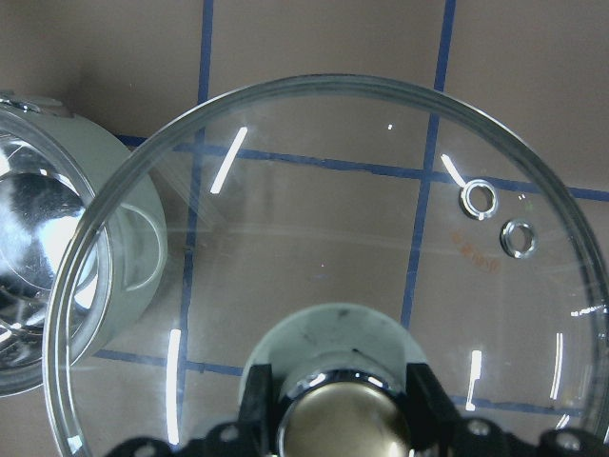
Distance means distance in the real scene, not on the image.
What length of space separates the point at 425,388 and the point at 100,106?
444 mm

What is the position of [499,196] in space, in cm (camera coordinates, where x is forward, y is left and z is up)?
(44.1, -19.2, 3.2)

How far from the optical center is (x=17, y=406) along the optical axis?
50.3 centimetres

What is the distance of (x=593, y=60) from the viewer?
0.419 metres

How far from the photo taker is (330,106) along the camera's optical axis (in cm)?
43.9

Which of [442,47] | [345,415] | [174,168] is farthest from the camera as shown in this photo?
[174,168]

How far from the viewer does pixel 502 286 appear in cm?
45.2

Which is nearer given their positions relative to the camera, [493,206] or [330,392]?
[330,392]

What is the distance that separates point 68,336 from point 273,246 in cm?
28.8

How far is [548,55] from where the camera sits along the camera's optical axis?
1.381 feet

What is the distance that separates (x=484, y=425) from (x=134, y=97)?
1.462ft

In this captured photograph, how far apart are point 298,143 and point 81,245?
0.958ft

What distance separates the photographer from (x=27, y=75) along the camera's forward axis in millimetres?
450

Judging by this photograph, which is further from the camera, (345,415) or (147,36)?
(147,36)

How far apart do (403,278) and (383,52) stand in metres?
0.226

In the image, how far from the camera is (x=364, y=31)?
428mm

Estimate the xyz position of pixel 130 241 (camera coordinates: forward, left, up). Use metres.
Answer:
(0.350, 0.139, -0.010)

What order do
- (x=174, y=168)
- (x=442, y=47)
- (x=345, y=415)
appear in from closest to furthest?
(x=345, y=415) → (x=442, y=47) → (x=174, y=168)

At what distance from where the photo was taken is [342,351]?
136 mm

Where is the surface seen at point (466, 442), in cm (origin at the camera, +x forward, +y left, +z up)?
(9.5, -3.4, -4.6)

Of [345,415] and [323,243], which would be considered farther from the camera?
[323,243]

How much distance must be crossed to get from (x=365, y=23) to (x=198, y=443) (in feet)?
1.366

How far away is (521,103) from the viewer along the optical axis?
0.429 m
